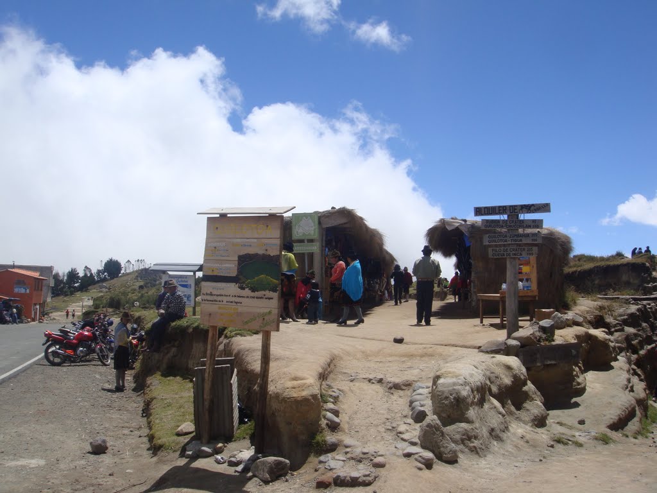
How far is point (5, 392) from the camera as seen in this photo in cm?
1000

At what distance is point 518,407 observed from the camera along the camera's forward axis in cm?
663

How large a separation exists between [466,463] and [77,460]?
4501 millimetres

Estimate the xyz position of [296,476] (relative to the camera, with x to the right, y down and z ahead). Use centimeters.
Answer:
(-30, 213, 492)

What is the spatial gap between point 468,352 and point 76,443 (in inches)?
217

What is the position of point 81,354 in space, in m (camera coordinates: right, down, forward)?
(-6.71, 2.92, 14.46)

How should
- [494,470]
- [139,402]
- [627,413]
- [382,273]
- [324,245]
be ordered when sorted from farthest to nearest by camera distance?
[382,273] > [324,245] > [139,402] > [627,413] > [494,470]

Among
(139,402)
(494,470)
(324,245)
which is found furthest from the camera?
(324,245)

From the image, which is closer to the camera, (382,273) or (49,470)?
(49,470)

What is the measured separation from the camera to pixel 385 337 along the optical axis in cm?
946

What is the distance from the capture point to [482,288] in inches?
528

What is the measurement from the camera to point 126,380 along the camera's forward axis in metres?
12.8

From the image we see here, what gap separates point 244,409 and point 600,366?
673cm

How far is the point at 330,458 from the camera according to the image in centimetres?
502

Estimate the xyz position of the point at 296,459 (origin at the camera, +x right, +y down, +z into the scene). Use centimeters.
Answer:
(-32, 210, 522)

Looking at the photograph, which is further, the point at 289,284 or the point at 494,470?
the point at 289,284

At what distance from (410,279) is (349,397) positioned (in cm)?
1336

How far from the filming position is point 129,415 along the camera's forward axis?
897cm

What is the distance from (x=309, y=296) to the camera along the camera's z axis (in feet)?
37.8

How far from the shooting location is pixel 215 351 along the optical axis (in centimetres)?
614

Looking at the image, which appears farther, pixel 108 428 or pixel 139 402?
pixel 139 402

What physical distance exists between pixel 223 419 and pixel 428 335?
470cm

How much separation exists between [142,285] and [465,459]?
5586 cm
